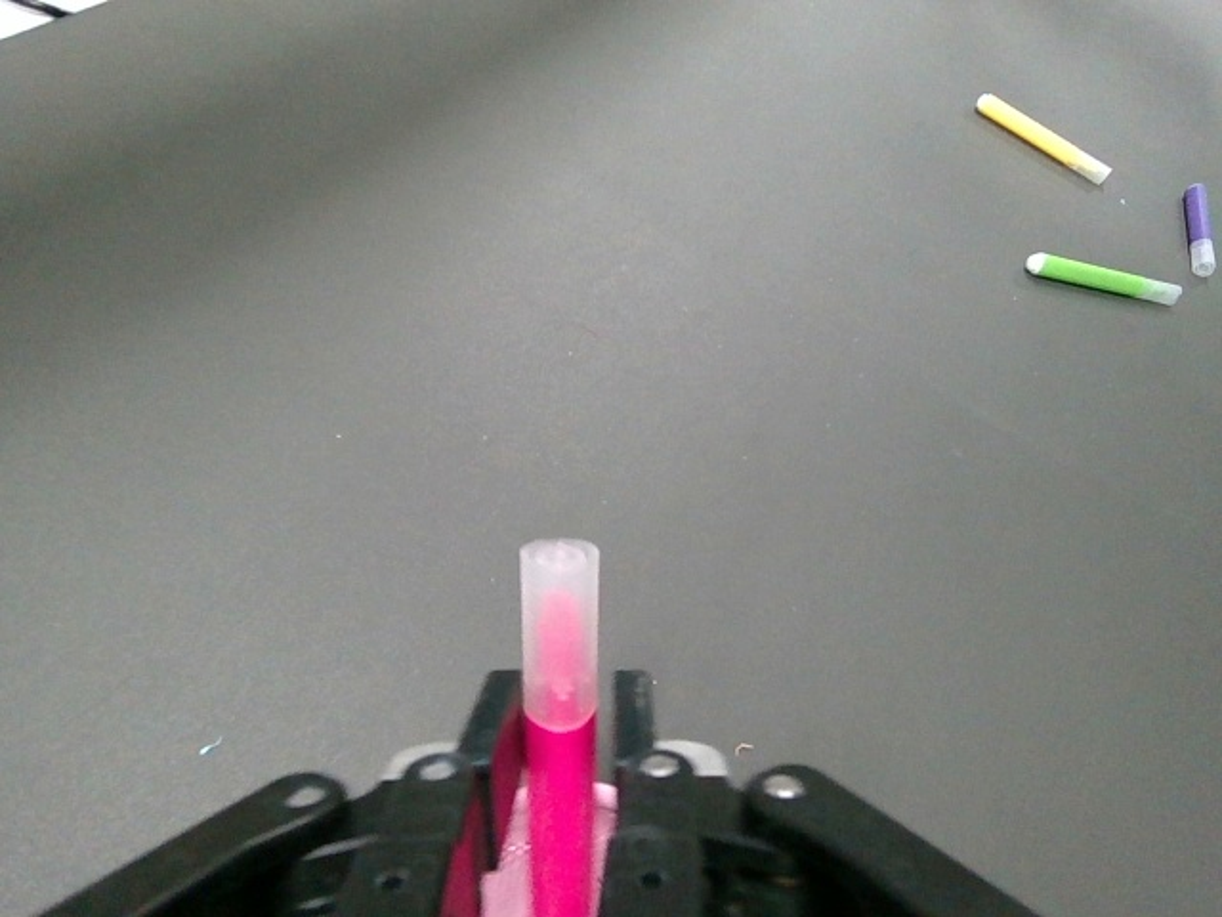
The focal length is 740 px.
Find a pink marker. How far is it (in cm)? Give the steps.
Pixel: (558, 568)
Edges: (526, 728), (594, 728)
Apparent span = 594 - 526 = 68 px
True span ≈ 1.3 cm
Depth = focal length * true span / apparent span = 740 * 1.3 / 68 = 14.1 cm
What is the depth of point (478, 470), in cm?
34.6
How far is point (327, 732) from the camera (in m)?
0.271
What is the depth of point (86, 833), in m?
0.238
